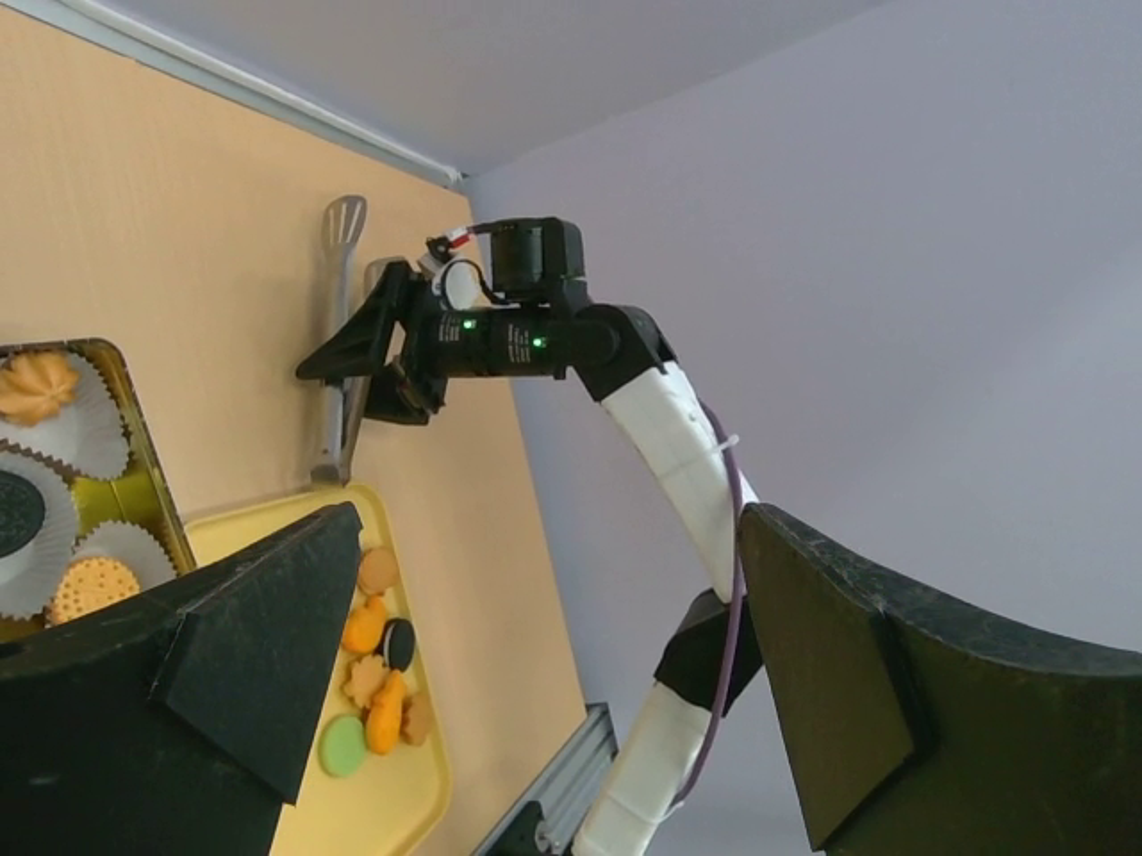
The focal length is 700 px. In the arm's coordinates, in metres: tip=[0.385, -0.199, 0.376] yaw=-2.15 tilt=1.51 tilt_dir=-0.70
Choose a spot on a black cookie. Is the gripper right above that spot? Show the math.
Black cookie: at (22, 503)
Going straight down, the gripper lands: left of the picture
Gap right in the picture ≈ 0.032 m
Gap up in the picture ≈ 0.092 m
Picture right, in the arm's axes = (cos(yaw), sin(yaw)) = (cos(-2.15), sin(-2.15)) = (-0.547, -0.837)
Picture up, in the arm's axes = (-sin(yaw), cos(yaw)) = (0.837, -0.547)
Move = gap right * picture right + gap up * picture up = 0.032 * (-0.547, -0.837) + 0.092 * (0.837, -0.547) = (0.059, -0.077) m
Goal = tip + move = (0.385, -0.199) + (0.059, -0.077) = (0.444, -0.276) m
Length of the move = sqrt(0.059^2 + (-0.077)^2) = 0.097 m
Lined up (within 0.02 m)? 0.097 >= 0.02, so no
